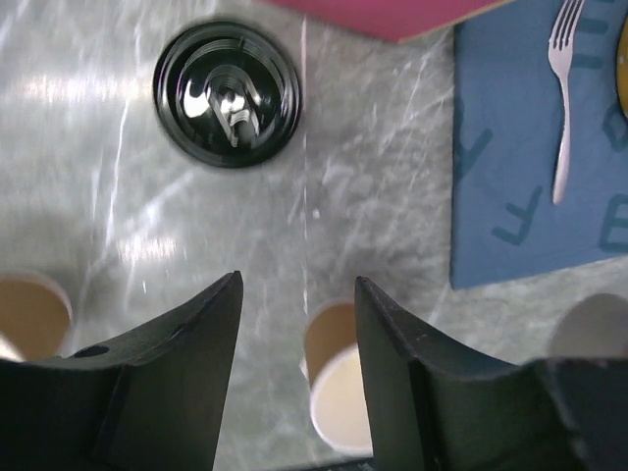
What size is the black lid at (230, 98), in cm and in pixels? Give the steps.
True span ≈ 8.9 cm
Opposite edges: (173, 40), (280, 148)
Apparent span = √((280 − 173)² + (148 − 40)²) = 152 px
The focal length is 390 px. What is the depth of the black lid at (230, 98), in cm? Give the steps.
Depth = focal length × true span / apparent span = 390 × 8.9 / 152 = 22.8 cm
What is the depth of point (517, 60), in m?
0.29
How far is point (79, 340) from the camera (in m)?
0.29
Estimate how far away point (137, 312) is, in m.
0.30
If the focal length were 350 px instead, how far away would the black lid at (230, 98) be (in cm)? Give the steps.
Depth = focal length × true span / apparent span = 350 × 8.9 / 152 = 20.5 cm
